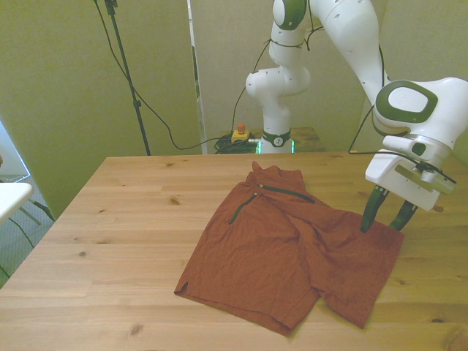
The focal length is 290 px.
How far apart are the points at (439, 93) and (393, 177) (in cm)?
18.6
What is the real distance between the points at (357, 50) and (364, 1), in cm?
10.0
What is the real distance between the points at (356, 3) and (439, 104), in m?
0.283
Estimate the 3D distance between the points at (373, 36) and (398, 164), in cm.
31.2
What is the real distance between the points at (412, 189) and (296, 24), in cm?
51.3
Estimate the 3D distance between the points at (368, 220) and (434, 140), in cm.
19.7
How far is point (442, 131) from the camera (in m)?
0.550
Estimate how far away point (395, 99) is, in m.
0.577
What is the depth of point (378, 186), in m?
0.580
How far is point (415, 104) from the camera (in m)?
0.559
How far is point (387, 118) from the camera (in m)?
0.593
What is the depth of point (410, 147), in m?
0.534
